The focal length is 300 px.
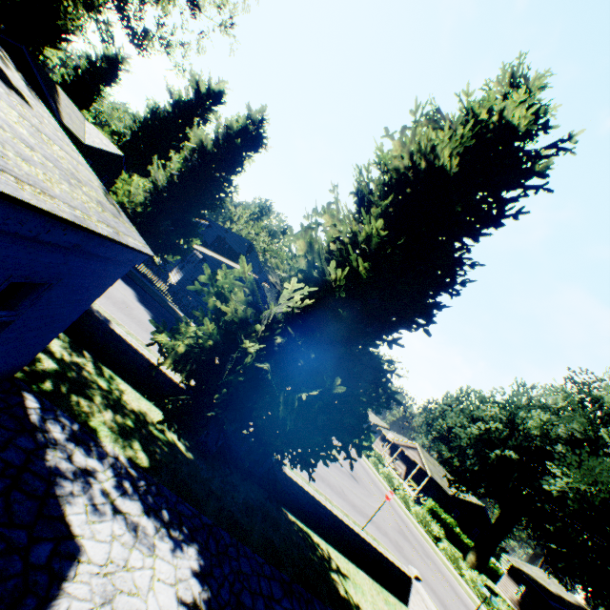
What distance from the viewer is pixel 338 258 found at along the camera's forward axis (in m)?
8.53

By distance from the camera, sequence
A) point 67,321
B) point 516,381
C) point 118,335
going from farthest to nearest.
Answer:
1. point 516,381
2. point 118,335
3. point 67,321

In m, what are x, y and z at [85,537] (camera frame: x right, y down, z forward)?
(-3.21, 3.39, 4.46)

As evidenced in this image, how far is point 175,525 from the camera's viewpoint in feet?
19.6

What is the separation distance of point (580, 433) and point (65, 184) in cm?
3852

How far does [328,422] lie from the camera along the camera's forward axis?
946 cm

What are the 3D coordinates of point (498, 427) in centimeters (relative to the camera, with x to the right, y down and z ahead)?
(1886, 1197, 2980)

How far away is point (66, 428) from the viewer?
5820 millimetres

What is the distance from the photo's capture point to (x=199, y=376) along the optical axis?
8641 millimetres

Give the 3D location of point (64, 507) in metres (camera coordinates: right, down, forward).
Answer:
(-3.61, 3.04, 4.57)

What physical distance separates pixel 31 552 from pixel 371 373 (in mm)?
7754

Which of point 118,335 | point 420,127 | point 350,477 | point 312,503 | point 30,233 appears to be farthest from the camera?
point 350,477

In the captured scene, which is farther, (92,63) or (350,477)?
(92,63)

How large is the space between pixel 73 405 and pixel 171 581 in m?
3.93

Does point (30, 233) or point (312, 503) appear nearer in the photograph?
point (30, 233)

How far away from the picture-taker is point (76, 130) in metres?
29.4

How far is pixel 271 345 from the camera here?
327 inches

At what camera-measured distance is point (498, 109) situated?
28.2 ft

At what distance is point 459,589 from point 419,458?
25.7 meters

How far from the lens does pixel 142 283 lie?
69.7 ft

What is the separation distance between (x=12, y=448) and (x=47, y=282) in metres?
2.84

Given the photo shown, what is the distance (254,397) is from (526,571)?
5068cm

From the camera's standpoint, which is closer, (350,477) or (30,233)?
(30,233)
